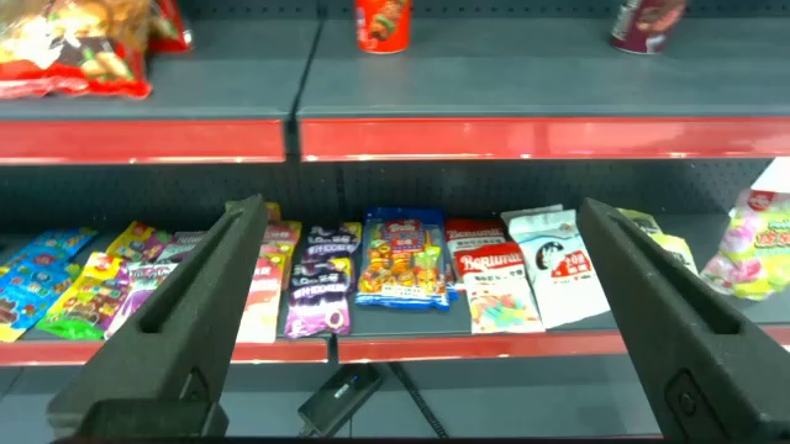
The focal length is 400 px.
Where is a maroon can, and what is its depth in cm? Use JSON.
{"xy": [632, 37], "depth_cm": 49.3}
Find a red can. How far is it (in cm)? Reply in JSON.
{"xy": [374, 26], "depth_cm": 47.4}
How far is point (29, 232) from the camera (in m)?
0.869
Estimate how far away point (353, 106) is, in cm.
39.2
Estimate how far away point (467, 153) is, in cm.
38.8
